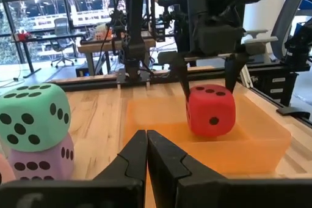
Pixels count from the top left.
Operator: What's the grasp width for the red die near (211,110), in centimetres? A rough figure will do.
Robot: 8 cm
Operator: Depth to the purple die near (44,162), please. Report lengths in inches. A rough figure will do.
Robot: 12 in
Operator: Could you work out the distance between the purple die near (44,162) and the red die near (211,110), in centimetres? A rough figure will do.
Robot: 29 cm
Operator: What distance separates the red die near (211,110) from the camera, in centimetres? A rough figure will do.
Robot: 35 cm
